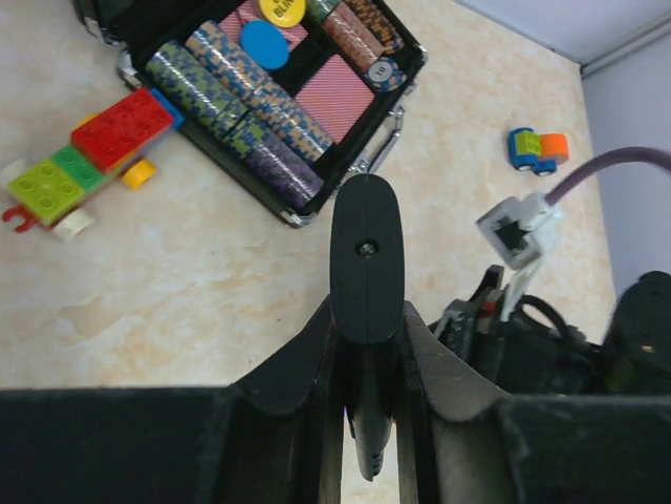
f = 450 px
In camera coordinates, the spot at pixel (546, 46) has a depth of 81.1 cm.
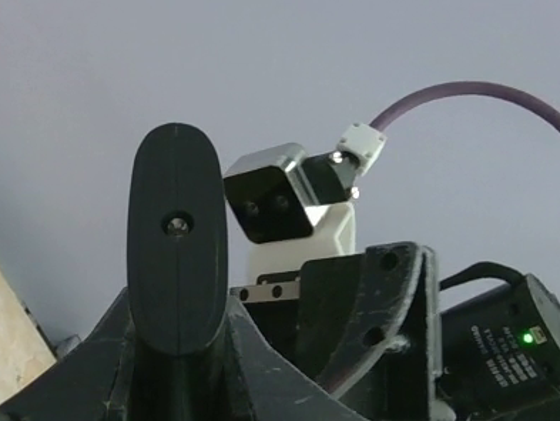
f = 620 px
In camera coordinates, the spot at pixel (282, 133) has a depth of 76.9 cm.
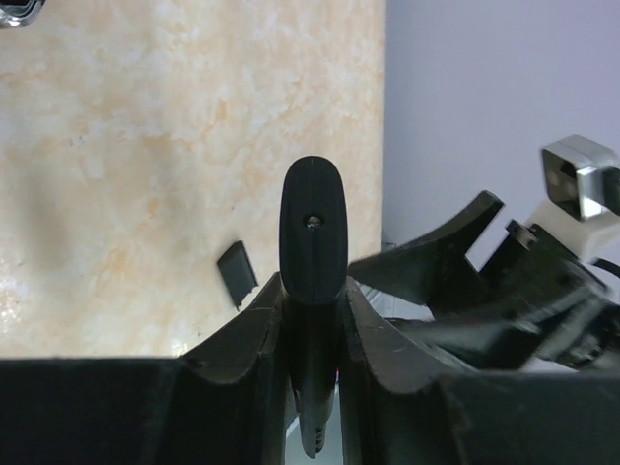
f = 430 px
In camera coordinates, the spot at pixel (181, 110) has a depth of 34.1 cm.
